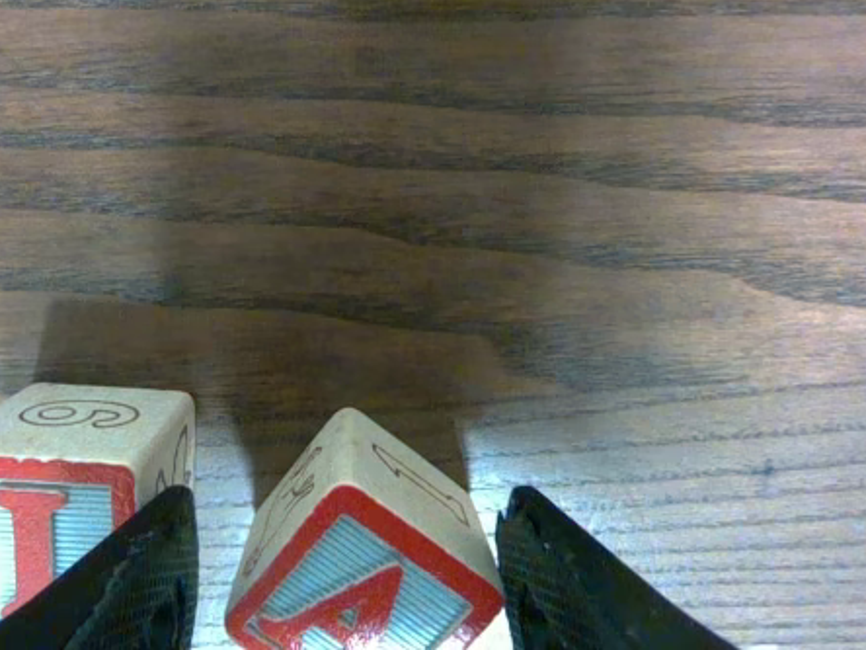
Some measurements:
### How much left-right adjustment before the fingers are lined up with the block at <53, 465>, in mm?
left 37

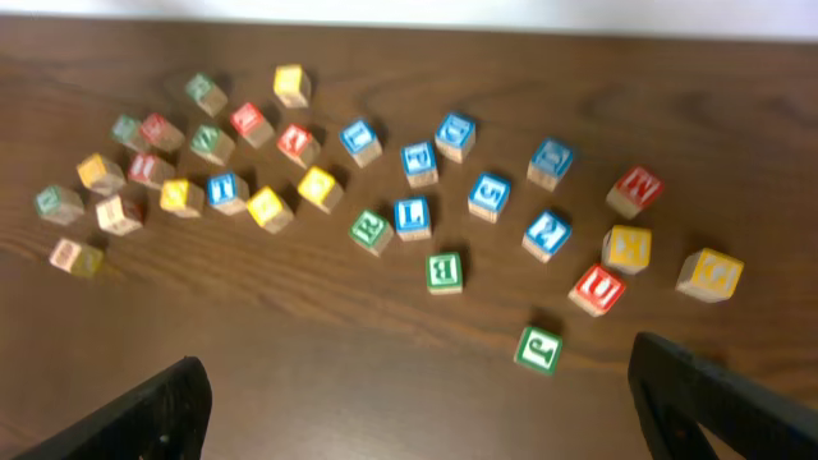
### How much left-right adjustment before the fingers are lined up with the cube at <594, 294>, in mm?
right 155

